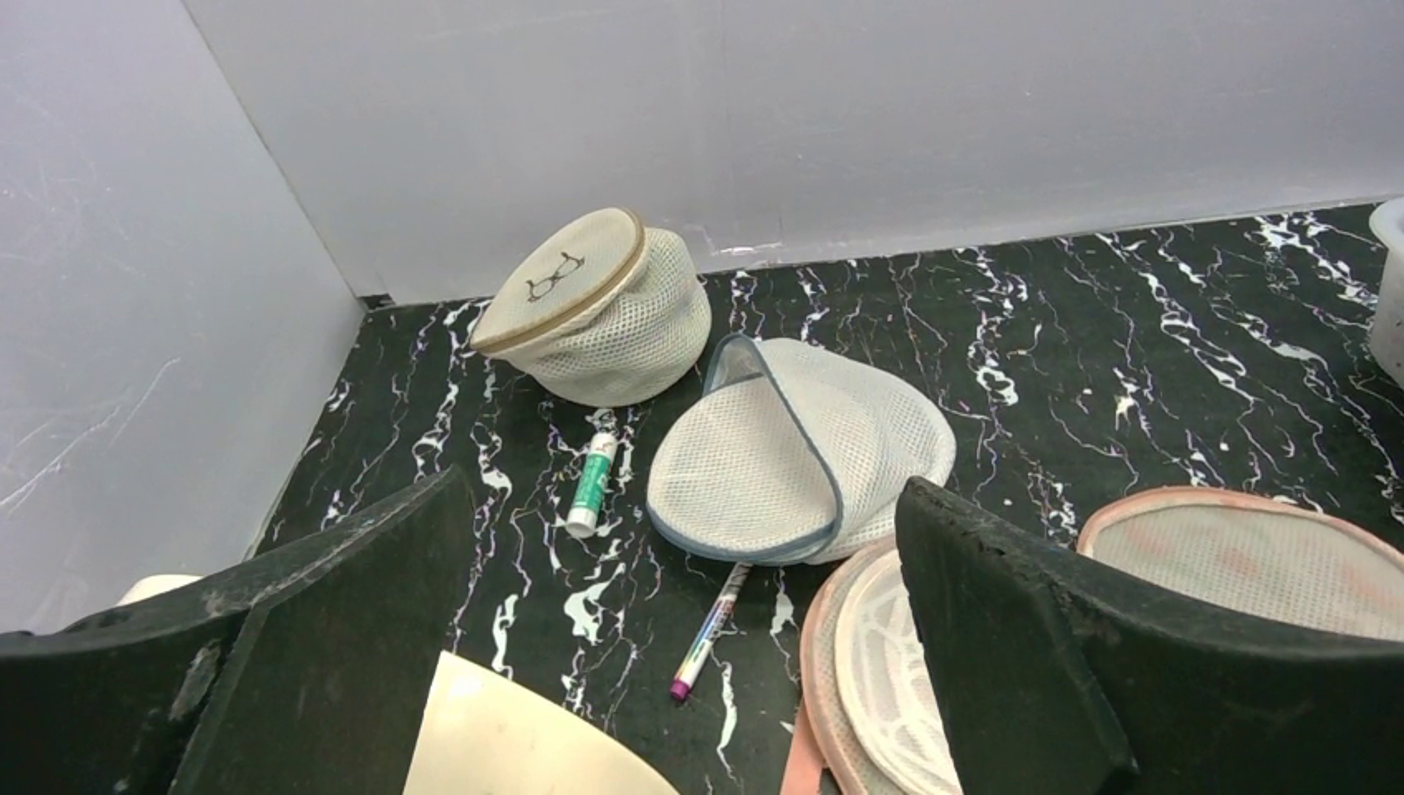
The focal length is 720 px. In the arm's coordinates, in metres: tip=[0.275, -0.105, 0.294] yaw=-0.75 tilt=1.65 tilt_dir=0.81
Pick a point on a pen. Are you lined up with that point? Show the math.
Pen: at (709, 630)
Going straight down, the gripper lands: below the image
Error right in the image ≈ -0.021 m
Error up in the image ≈ 0.113 m
Image right, in the arm's axes = (cos(yaw), sin(yaw)) = (cos(-0.75), sin(-0.75)) = (0.732, -0.682)
Image up, in the arm's axes = (-sin(yaw), cos(yaw)) = (0.682, 0.732)
Move = error right × image right + error up × image up = -0.021 × (0.732, -0.682) + 0.113 × (0.682, 0.732) = (0.062, 0.097) m
Goal = tip + move = (0.275, -0.105) + (0.062, 0.097) = (0.337, -0.008) m
Distance to move = √(0.062² + 0.097²) = 0.115 m
Lined up (within 0.02 m)? 0.115 ≥ 0.02, so no
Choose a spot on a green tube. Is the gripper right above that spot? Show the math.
Green tube: at (590, 481)
Going straight down, the gripper lands: below the image
Error right in the image ≈ -0.104 m
Error up in the image ≈ 0.224 m
Image right, in the arm's axes = (cos(yaw), sin(yaw)) = (cos(-0.75), sin(-0.75)) = (0.732, -0.682)
Image up, in the arm's axes = (-sin(yaw), cos(yaw)) = (0.682, 0.732)
Move = error right × image right + error up × image up = -0.104 × (0.732, -0.682) + 0.224 × (0.682, 0.732) = (0.077, 0.235) m
Goal = tip + move = (0.275, -0.105) + (0.077, 0.235) = (0.352, 0.130) m
Distance to move = √(0.077² + 0.235²) = 0.247 m
Lined up (within 0.02 m)? 0.247 ≥ 0.02, so no
